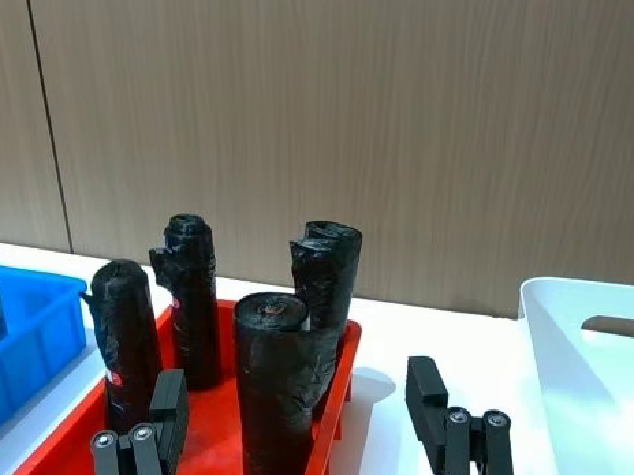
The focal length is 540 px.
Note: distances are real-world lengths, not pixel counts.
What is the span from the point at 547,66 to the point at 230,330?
385mm

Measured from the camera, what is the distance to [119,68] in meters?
0.618

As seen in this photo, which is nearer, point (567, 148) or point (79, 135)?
point (567, 148)

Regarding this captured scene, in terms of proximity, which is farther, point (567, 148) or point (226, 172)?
point (226, 172)

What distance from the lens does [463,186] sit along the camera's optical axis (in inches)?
22.45

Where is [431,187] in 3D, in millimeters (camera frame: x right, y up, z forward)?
(121, 54, 580)

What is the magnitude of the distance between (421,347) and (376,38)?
31.7 cm

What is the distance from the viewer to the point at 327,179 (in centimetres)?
60.8

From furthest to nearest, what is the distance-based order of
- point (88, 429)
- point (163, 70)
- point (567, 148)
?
point (163, 70) > point (567, 148) > point (88, 429)

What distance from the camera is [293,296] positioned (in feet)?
1.072

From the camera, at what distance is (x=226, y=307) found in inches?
19.64

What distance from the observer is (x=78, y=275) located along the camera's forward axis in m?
0.697

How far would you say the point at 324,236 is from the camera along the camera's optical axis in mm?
419

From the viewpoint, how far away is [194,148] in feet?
2.083

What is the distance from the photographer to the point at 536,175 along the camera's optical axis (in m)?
0.547

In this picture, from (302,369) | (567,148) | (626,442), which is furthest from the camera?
(567,148)

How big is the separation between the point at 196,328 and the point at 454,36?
0.363 meters

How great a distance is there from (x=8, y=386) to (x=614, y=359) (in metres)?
0.511

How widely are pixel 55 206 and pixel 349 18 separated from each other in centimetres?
47.7

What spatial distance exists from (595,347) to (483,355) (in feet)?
0.377

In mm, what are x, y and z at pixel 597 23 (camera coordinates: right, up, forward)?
(248, 189, 479)

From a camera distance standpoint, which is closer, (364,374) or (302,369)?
(302,369)

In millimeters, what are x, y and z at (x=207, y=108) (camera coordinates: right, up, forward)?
(-127, 150, 610)
